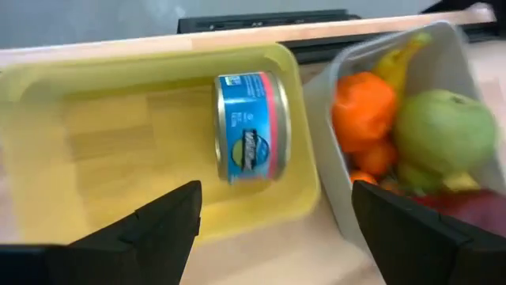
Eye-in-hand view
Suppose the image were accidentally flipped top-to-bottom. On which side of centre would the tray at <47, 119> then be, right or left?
left
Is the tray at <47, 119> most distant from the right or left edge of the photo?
right
